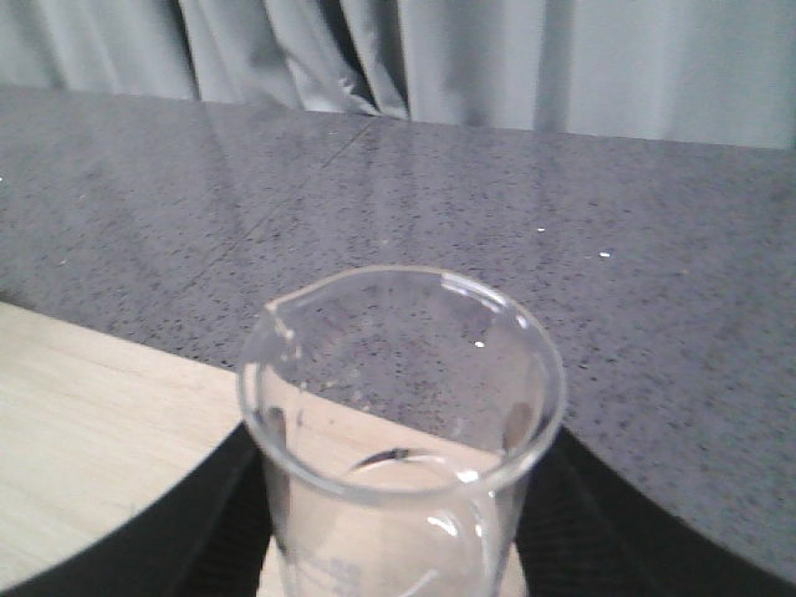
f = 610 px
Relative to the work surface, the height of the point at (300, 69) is 4 centimetres.
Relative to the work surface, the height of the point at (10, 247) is 0 centimetres.
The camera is 19 centimetres above the work surface.
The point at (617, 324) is 0 centimetres above the work surface.
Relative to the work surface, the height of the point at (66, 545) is 2 centimetres.
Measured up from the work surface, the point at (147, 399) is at 2 centimetres.
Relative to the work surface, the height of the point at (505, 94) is 2 centimetres.
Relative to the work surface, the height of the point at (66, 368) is 2 centimetres.
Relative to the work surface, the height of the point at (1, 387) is 2 centimetres.
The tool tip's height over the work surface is 10 centimetres.
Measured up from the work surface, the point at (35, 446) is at 2 centimetres.
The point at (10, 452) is 2 centimetres above the work surface.
